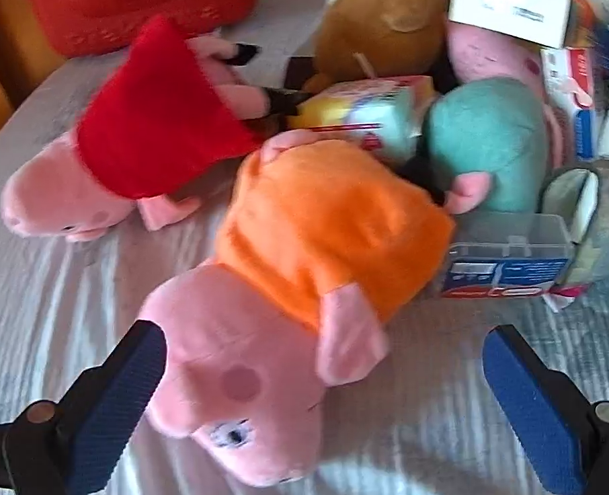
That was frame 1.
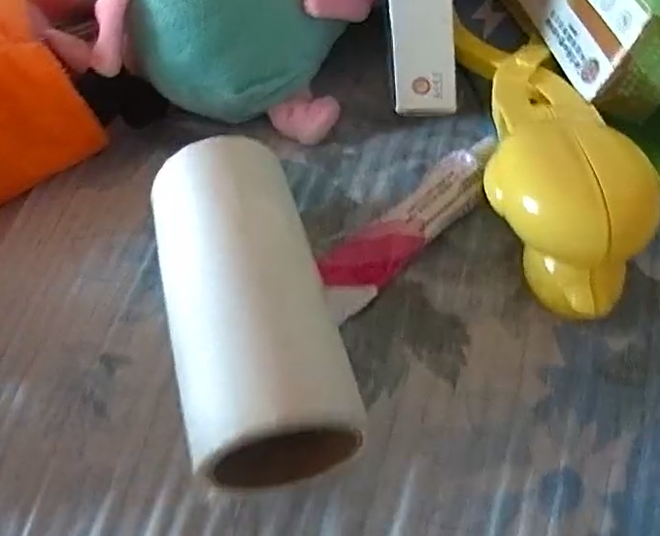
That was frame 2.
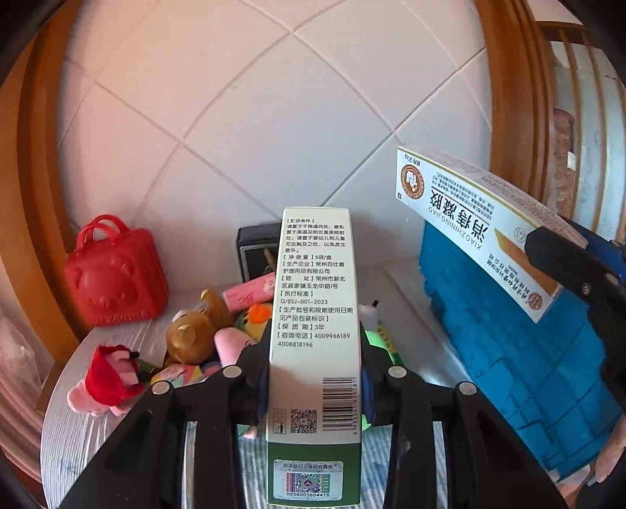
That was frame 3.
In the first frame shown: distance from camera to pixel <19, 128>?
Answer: 319 millimeters
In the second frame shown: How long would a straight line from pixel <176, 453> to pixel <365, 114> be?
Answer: 152 millimeters
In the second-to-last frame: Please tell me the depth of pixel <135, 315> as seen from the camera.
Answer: 193 millimeters
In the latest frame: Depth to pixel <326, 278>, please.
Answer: 116 millimeters
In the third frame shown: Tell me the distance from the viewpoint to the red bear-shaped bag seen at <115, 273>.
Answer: 415 millimeters
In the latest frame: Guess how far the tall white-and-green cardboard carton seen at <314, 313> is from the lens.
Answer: 107 millimeters
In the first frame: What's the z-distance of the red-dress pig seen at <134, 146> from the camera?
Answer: 217 millimeters
